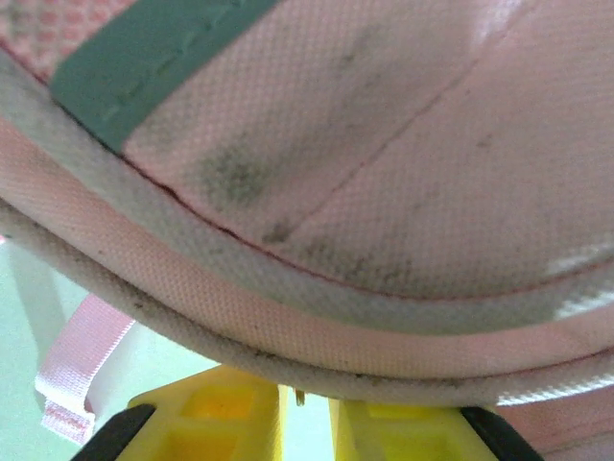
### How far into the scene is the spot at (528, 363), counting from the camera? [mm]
62 mm

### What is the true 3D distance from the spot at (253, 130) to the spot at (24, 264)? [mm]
177 mm

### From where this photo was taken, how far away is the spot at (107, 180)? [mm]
51 mm

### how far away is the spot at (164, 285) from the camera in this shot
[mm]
58 mm

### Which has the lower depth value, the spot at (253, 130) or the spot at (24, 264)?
The spot at (253, 130)

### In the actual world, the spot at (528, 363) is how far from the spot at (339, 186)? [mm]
43 mm

